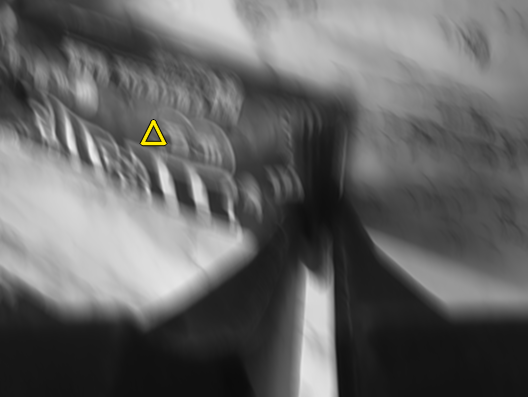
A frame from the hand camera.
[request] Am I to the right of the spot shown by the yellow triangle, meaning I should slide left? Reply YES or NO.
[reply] YES
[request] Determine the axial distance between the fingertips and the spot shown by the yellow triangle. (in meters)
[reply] 0.012
